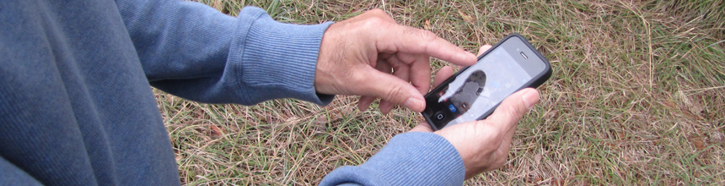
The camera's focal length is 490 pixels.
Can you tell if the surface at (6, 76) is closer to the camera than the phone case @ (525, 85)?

yes

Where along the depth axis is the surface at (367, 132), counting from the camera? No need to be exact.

about 58 cm

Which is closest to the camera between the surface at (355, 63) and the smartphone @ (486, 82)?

the surface at (355, 63)

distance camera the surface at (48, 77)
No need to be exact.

about 22 cm

